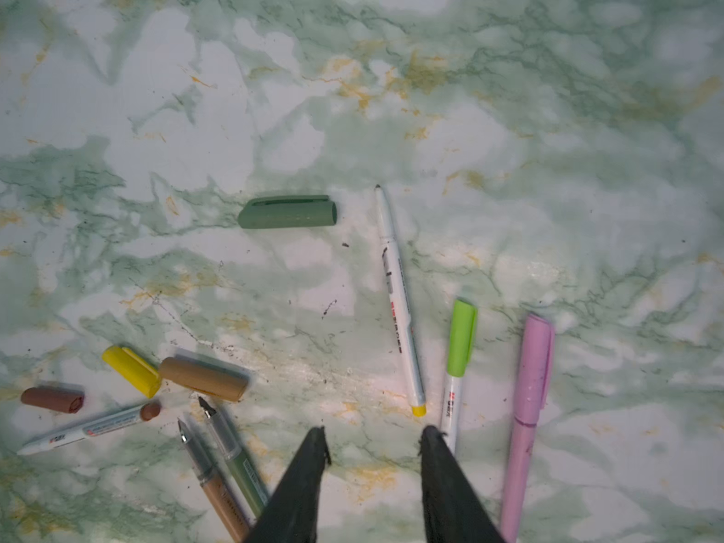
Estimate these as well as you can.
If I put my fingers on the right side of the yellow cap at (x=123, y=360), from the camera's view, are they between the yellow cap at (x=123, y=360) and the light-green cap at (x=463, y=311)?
Yes
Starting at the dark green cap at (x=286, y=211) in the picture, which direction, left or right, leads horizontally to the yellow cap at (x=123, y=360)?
Left
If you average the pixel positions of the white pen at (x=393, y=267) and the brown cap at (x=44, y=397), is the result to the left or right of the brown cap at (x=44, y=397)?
Right
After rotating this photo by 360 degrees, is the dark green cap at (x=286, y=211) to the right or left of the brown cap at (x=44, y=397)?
Right
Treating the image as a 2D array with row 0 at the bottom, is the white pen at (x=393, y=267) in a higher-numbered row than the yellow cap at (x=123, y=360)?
Yes
